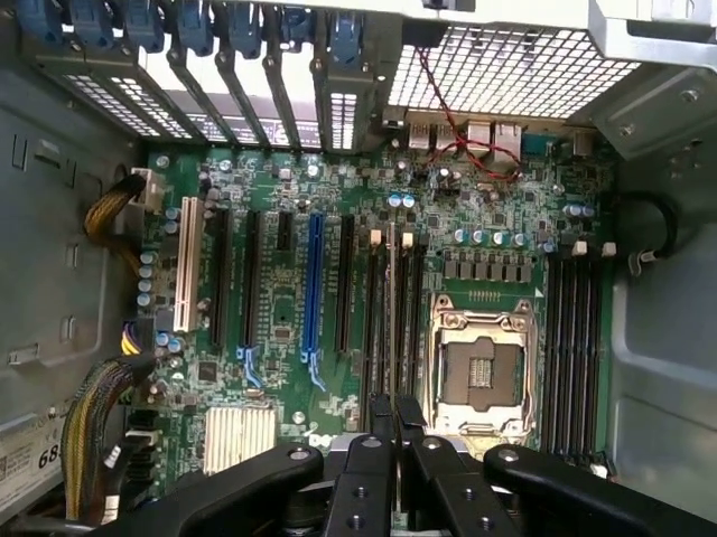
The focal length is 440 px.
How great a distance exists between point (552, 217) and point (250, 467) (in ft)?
0.91

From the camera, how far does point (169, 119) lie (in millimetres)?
250

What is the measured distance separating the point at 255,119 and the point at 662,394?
11.24 inches

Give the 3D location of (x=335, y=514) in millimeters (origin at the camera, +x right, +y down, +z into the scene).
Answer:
(-4, 41, 75)

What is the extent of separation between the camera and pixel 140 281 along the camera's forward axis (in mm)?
283

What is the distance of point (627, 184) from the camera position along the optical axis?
0.977 feet

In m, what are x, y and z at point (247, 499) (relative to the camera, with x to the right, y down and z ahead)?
(-0.021, 0.044, 0.085)

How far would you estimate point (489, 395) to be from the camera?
0.30 m

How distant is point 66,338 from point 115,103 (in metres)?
0.13

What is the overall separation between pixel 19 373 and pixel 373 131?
0.779 feet

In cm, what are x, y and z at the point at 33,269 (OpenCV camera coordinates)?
(-15.0, -0.2, 20.1)

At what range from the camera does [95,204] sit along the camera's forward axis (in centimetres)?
22.5

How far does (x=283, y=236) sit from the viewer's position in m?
0.29

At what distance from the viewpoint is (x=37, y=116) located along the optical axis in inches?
7.81

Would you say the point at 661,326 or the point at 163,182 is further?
the point at 163,182

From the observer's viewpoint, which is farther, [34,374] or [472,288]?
[472,288]

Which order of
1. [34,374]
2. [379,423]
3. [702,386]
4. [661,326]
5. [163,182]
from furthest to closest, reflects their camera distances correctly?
[163,182] > [661,326] > [702,386] > [34,374] > [379,423]

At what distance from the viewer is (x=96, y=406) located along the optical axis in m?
0.21

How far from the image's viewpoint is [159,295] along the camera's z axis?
0.955 feet

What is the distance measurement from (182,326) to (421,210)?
0.575ft

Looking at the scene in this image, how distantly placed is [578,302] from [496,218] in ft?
0.26

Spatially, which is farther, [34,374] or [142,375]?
[142,375]

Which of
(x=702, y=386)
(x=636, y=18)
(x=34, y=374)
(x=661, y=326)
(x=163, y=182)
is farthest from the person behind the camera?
(x=163, y=182)
